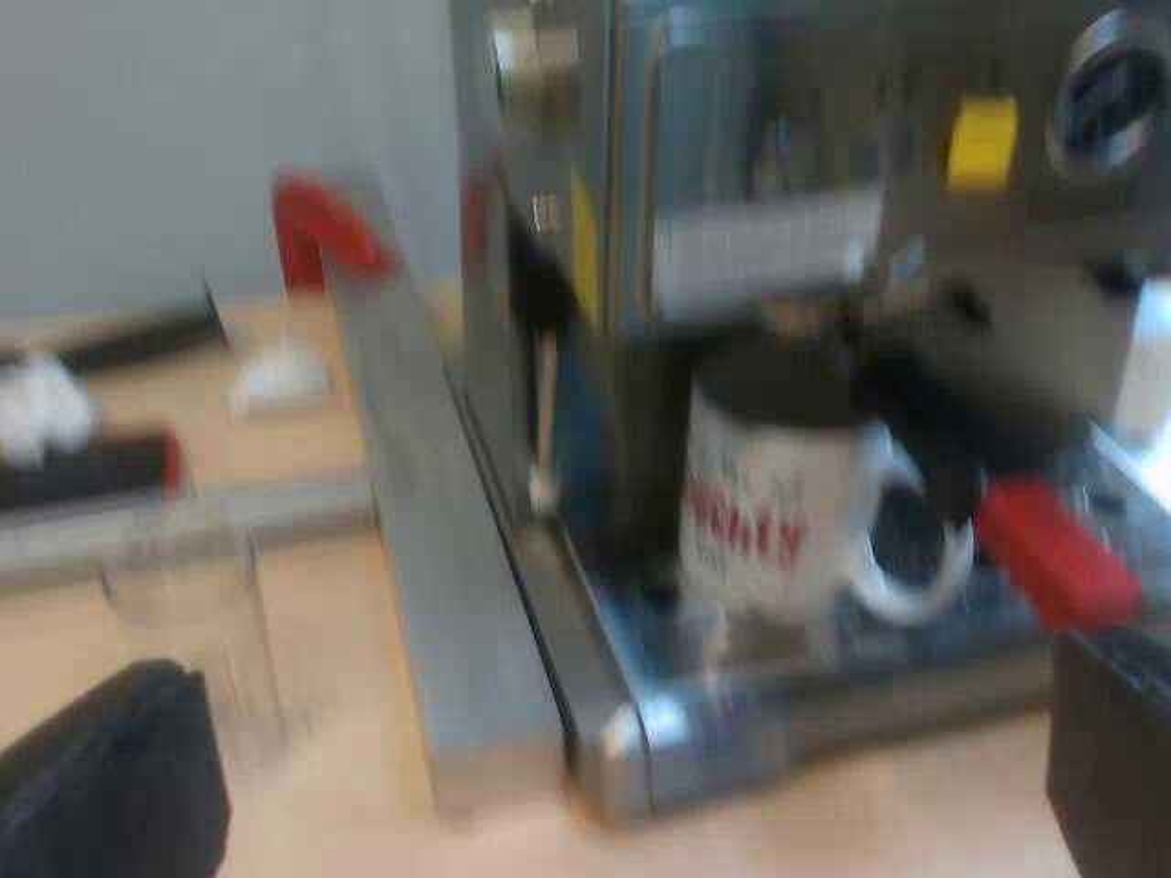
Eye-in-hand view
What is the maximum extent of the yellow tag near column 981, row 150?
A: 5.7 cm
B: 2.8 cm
B

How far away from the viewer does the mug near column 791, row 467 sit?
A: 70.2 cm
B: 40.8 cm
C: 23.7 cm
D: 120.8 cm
B

